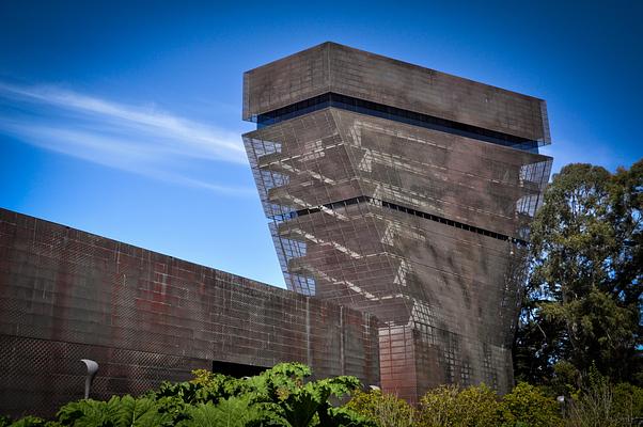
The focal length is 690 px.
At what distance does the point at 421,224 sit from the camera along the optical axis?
4991 cm

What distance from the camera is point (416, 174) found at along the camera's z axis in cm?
5094

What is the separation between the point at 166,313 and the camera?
25.6m

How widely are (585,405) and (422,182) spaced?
825 inches

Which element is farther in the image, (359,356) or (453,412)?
(359,356)

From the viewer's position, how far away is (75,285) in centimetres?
2200

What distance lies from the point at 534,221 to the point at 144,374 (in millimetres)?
36685

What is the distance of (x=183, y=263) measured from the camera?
2689cm

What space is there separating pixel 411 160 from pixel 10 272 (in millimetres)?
35149

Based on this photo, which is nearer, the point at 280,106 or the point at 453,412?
the point at 453,412

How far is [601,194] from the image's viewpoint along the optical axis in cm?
5106

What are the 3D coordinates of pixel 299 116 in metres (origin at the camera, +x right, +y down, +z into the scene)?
(-1.58, -6.96, 49.88)

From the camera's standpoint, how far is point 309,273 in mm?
51062

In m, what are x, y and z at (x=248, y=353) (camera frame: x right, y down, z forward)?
(-3.12, 6.00, 29.59)

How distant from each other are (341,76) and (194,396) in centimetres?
3667

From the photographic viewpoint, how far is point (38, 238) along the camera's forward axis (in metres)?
21.1

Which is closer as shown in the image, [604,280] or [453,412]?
[453,412]

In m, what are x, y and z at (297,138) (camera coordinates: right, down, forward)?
(-1.75, -5.48, 50.44)

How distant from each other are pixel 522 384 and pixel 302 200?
2227 cm

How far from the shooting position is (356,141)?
159 ft

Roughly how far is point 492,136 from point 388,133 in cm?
1250

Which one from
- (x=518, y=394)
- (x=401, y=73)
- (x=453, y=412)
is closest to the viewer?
(x=453, y=412)

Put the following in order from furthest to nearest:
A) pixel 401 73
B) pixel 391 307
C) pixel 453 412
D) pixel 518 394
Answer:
pixel 401 73
pixel 391 307
pixel 518 394
pixel 453 412
